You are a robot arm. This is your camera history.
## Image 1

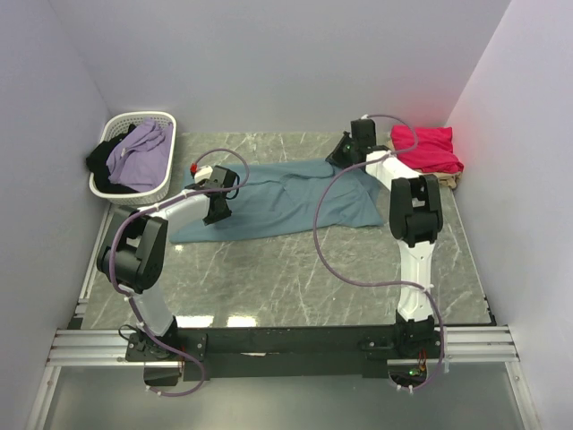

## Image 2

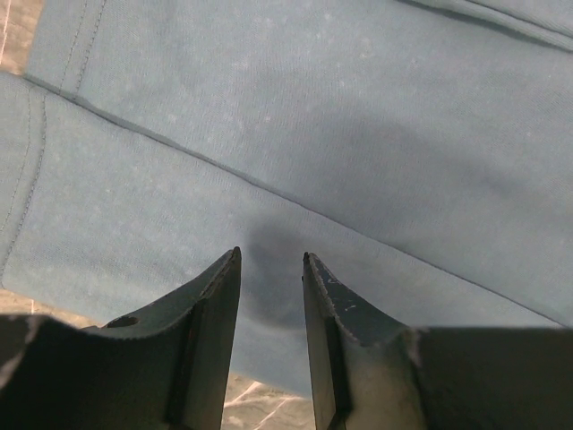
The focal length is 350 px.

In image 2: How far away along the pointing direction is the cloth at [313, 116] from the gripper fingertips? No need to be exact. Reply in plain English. Moving straight along its axis, the tool tip reaches the level of the cloth at [313, 116] after 5 cm.
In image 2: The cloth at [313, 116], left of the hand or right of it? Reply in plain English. With respect to the fingers, the cloth at [313, 116] is located on the right.
